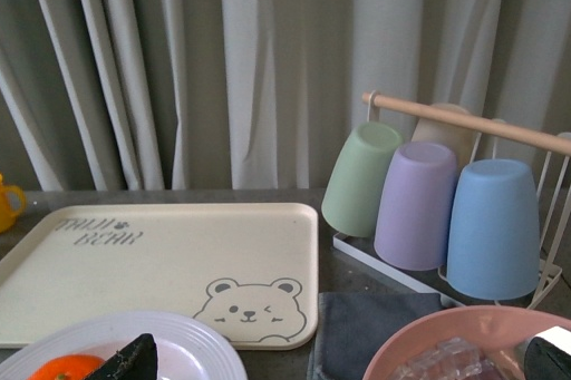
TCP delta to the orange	18 cm left, 16 cm down, 15 cm forward.
